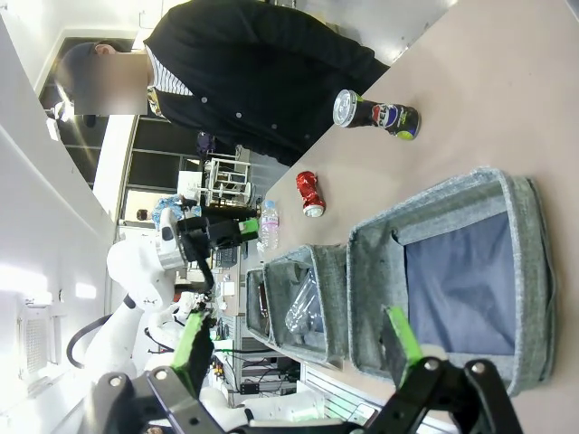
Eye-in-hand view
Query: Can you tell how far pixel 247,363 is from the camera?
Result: 2349 millimeters
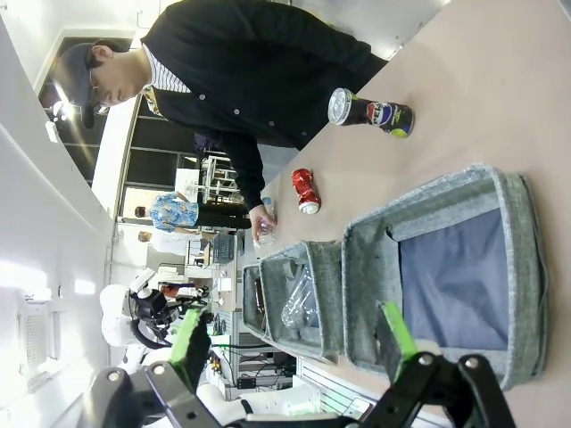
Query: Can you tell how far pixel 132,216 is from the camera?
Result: 5275 millimeters
